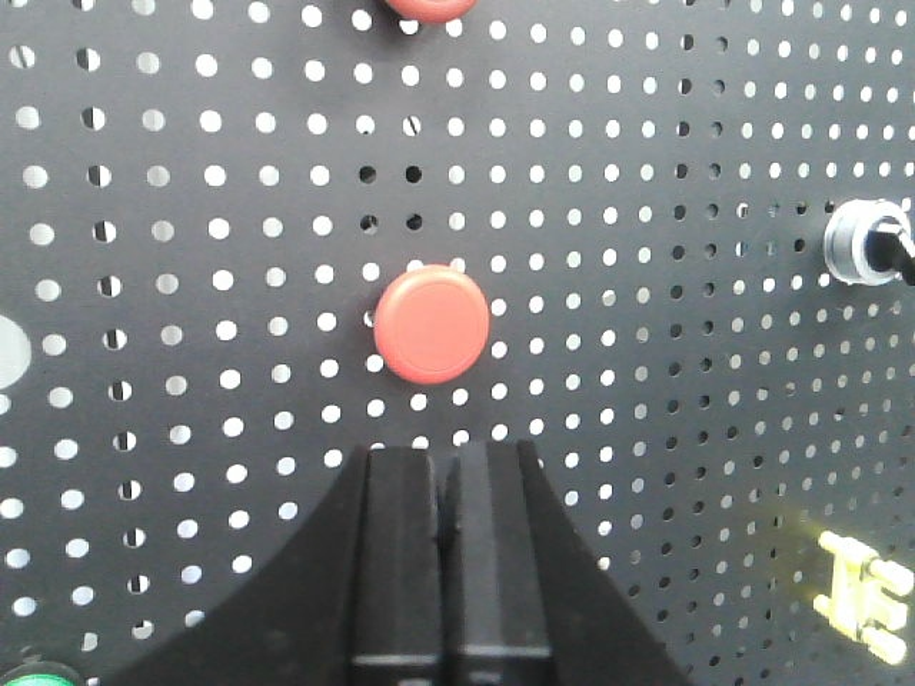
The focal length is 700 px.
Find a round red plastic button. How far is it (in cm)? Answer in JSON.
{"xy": [433, 310], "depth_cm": 22.5}
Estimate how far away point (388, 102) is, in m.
0.226
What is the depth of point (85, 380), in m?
0.210
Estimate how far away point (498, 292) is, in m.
0.255
